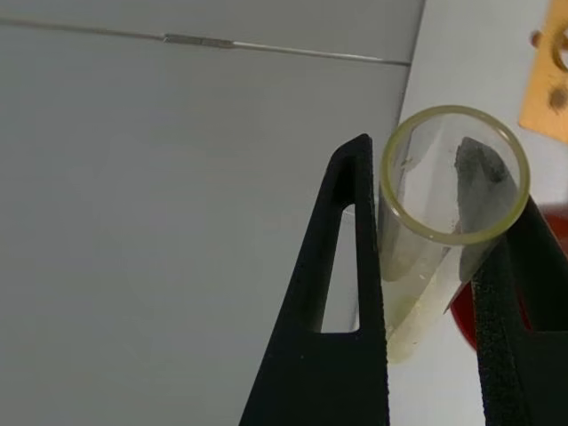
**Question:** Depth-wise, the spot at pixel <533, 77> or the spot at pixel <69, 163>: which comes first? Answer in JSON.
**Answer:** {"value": "spot at pixel <533, 77>"}

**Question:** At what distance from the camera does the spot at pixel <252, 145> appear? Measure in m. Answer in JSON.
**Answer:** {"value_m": 0.42}

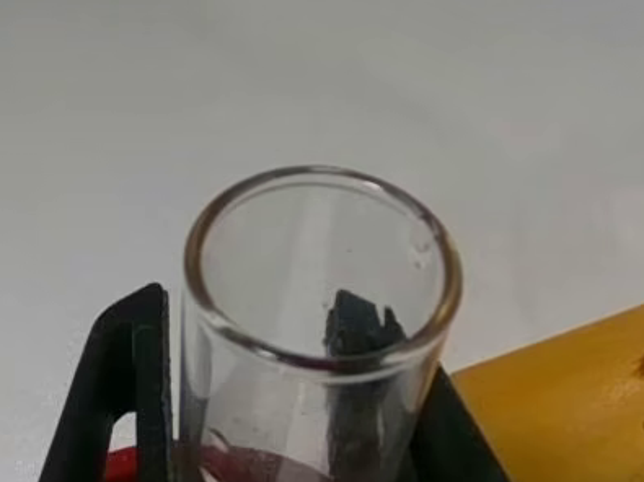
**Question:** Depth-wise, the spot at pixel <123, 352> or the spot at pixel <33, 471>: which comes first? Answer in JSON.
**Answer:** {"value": "spot at pixel <123, 352>"}

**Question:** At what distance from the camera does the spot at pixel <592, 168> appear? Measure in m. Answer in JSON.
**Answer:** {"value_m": 0.27}

